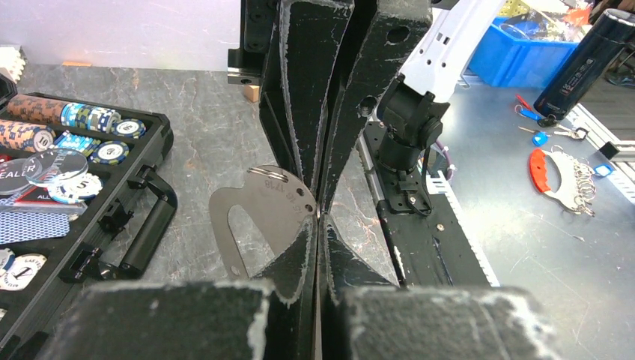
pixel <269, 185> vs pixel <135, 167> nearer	pixel <269, 185>
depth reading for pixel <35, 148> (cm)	39
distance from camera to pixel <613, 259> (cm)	47
